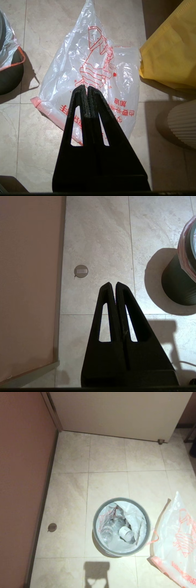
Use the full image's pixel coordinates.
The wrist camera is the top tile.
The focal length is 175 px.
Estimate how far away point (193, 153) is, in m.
0.647
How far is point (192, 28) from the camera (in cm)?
43.9
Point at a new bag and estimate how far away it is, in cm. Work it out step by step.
Location: (94, 62)
Endpoints: (56, 53), (138, 98)
Apparent size = sqrt((138 - 56)^2 + (98 - 53)^2) = 94 px
Physical size ≈ 32.9 cm
Distance from the camera = focal length * physical size / apparent size = 175 * 32.9 / 94 = 61.2 cm
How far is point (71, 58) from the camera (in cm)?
62.4
